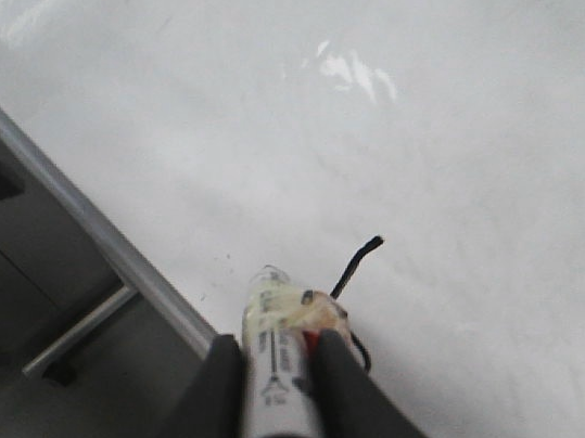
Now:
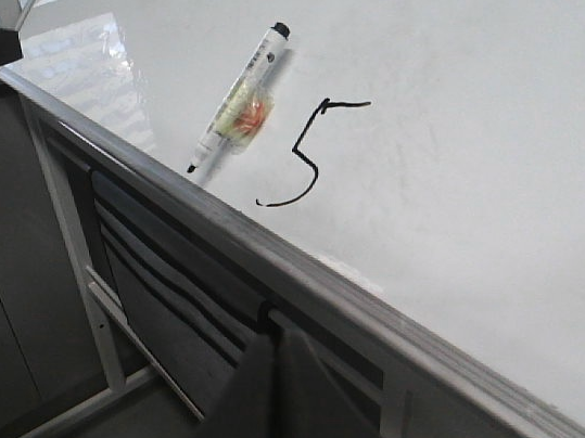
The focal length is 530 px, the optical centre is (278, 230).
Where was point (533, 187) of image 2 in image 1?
out of view
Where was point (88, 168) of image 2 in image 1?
hidden
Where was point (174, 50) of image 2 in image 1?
[109, 51]
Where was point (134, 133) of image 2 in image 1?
[80, 178]
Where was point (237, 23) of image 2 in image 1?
[203, 30]
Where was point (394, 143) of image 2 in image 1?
[510, 368]
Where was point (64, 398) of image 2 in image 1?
[81, 304]
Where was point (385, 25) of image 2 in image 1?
[488, 128]
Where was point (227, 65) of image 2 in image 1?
[200, 110]
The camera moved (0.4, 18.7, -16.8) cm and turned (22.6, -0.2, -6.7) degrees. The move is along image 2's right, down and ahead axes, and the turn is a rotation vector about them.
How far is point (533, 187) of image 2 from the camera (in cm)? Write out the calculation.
In image 1: out of view, so can't triangulate
Depth by eye ≈ 27.0 cm
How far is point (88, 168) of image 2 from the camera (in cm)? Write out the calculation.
In image 1: hidden, so can't triangulate
Depth by eye ≈ 75.0 cm
